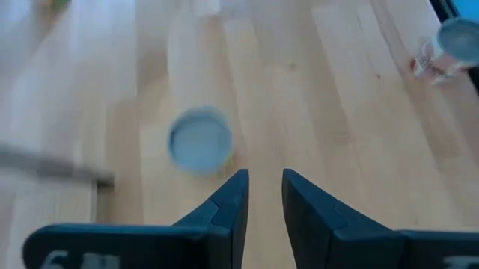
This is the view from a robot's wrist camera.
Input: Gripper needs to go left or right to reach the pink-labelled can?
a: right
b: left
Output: a
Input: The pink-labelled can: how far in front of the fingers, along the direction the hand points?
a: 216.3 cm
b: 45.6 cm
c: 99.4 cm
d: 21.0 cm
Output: d
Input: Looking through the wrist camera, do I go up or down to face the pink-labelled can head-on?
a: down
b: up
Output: b
